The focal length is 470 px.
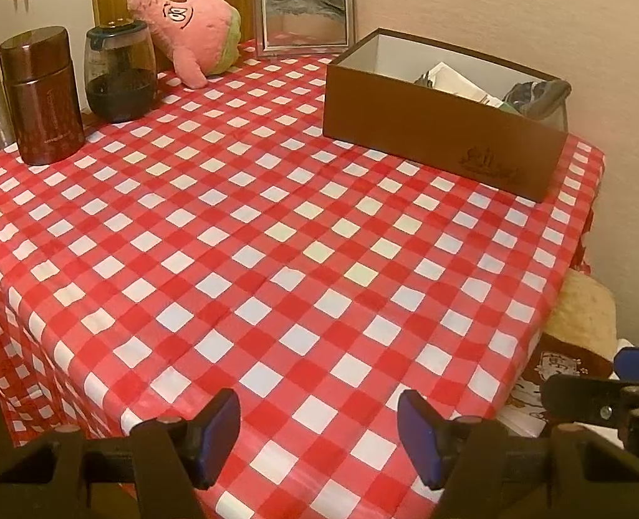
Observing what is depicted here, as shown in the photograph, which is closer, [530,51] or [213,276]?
[213,276]

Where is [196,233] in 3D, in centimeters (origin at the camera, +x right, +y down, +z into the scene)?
(-14.0, -3.0, 51.5)

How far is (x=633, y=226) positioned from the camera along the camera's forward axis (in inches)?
31.43

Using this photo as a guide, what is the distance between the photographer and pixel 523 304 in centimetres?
46.4

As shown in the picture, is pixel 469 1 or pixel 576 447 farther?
pixel 469 1

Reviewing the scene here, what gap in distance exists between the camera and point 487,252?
0.525 m

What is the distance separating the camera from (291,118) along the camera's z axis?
729 mm

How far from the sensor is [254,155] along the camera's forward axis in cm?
64.3

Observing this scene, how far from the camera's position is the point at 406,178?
2.045 feet

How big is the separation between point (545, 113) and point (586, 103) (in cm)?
23.4

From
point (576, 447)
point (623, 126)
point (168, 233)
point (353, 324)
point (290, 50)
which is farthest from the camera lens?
point (290, 50)

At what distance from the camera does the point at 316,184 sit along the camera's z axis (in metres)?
0.600

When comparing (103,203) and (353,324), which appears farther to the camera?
(103,203)

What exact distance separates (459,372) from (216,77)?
709 mm

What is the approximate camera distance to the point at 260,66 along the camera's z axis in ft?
2.903

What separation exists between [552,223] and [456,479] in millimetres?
587

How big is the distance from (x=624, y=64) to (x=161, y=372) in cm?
87.0

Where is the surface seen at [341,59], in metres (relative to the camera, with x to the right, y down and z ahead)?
(0.032, -0.299, 0.650)

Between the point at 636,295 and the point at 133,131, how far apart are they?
1.060 meters

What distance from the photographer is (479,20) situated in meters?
0.790

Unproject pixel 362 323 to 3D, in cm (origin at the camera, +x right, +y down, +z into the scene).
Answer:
(4.1, 6.0, 43.6)

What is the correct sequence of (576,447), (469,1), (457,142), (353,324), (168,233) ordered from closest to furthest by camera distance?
(576,447) → (353,324) → (168,233) → (457,142) → (469,1)

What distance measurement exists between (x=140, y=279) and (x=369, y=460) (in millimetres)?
289
